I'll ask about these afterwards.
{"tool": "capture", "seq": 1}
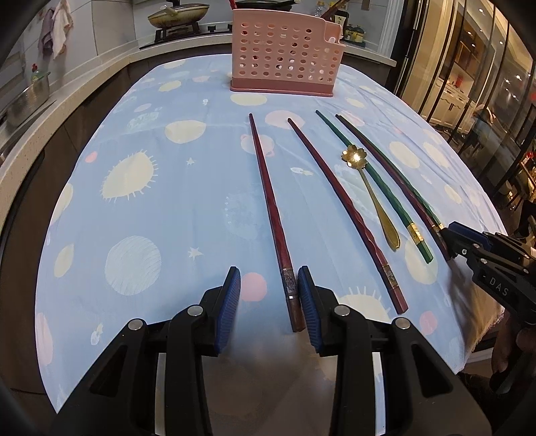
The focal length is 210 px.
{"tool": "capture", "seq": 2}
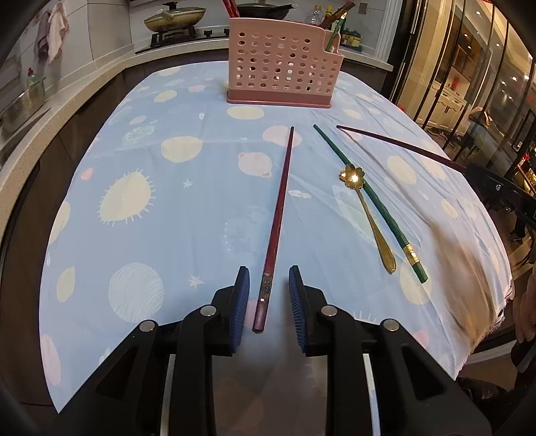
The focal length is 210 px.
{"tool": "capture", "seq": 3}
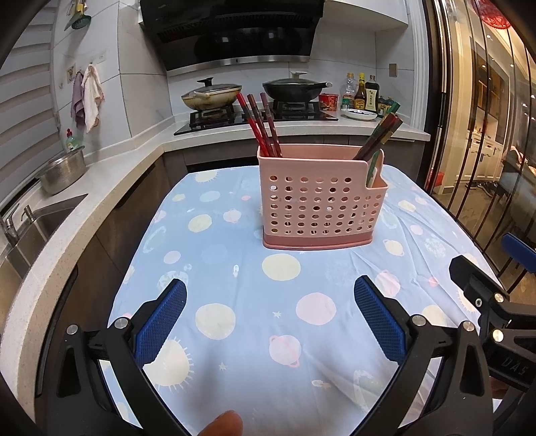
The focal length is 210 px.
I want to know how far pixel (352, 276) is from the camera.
About 0.265 m.

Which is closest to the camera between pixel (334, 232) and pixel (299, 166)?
Pixel (299, 166).

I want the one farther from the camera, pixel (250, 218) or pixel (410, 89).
Pixel (410, 89).

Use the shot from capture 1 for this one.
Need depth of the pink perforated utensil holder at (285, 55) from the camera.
About 0.246 m.

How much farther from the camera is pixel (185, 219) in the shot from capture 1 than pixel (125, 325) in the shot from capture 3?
0.085 m.

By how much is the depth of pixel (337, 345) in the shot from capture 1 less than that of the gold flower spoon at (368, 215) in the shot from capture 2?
0.120 m.

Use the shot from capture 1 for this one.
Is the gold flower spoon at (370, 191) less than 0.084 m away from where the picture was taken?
No.

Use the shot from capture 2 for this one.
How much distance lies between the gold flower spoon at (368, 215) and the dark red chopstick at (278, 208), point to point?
About 0.089 m.

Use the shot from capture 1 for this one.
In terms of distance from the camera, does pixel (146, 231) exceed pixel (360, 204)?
No.

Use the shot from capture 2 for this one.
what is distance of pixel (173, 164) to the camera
About 0.196 m.

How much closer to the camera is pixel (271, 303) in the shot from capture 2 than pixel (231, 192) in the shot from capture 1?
0.035 m.

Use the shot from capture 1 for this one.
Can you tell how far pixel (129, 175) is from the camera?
About 0.168 m.

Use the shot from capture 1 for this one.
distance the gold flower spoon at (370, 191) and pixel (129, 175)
About 0.237 m.

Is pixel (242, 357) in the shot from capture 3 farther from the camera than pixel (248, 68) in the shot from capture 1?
No.

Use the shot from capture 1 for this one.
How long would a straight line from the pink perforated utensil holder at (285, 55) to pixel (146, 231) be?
About 0.305 m.

